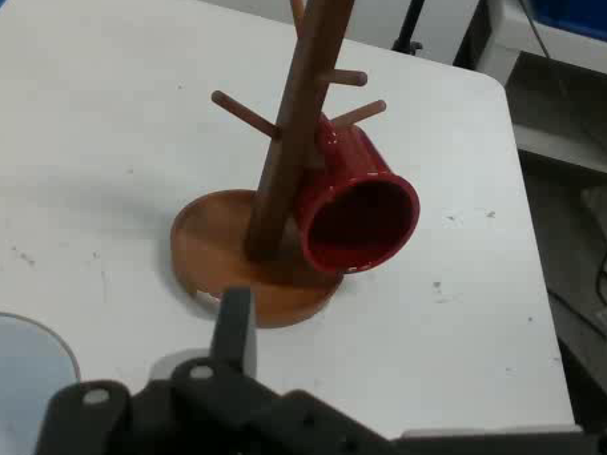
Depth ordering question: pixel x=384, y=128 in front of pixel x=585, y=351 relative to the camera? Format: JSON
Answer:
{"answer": true}
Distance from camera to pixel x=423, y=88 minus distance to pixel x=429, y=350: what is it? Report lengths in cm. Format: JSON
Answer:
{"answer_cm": 30.3}
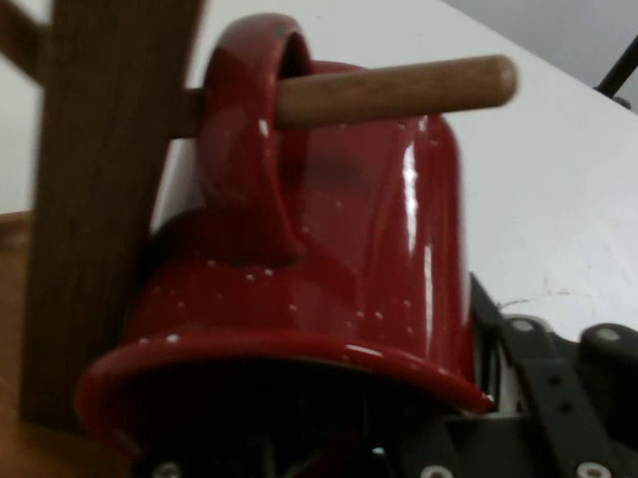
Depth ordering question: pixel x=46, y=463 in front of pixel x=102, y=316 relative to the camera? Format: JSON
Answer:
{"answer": false}
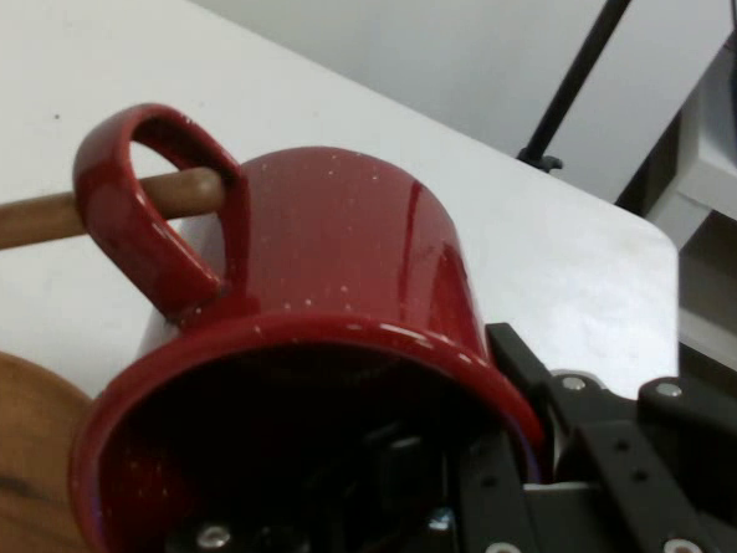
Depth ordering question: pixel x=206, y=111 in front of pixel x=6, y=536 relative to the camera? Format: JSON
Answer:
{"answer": false}
